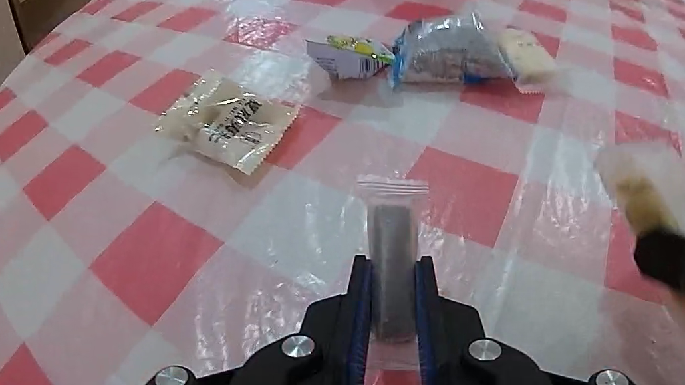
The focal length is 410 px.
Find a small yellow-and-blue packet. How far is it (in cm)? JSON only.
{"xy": [352, 53], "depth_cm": 26.1}
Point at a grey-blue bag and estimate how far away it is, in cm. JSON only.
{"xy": [449, 53], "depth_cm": 27.3}
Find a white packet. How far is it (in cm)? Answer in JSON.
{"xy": [229, 124], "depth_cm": 22.4}
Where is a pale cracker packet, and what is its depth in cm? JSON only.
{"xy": [524, 53], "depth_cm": 30.0}
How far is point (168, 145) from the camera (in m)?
0.231
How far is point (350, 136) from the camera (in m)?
0.242
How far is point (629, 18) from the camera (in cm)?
45.2
